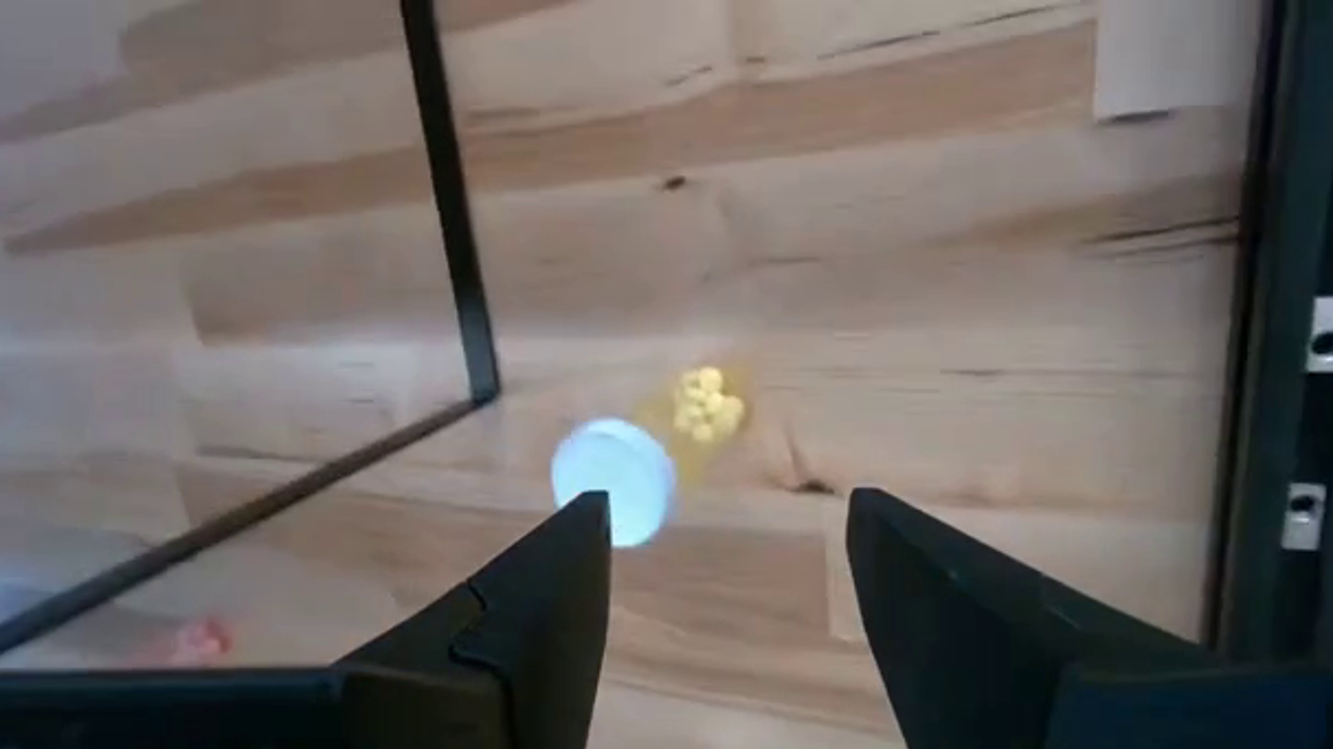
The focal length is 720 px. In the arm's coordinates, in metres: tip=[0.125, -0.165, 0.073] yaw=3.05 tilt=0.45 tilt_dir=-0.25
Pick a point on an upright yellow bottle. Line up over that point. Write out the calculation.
Upright yellow bottle: pixel (655, 449)
Going straight down, the gripper lands at: (860, 383)
Gap right in the picture ~ -0.028 m
Gap up in the picture ~ -0.003 m
Picture right, in the arm's axes = (cos(yaw), sin(yaw)) = (cos(3.05), sin(3.05)) = (-0.996, 0.091)
Picture up, in the arm's axes = (-sin(yaw), cos(yaw)) = (-0.091, -0.996)
Move = gap right * picture right + gap up * picture up = -0.028 * (-0.996, 0.091) + (-0.003) * (-0.091, -0.996) = (0.028, 0.000) m
Goal = tip + move = (0.125, -0.165) + (0.028, 0.000) = (0.153, -0.165) m
Length of the move = sqrt(0.028**2 + 0.000**2) = 0.028 m
Lined up already (within 0.02 m)? 0.028 >= 0.02, so no
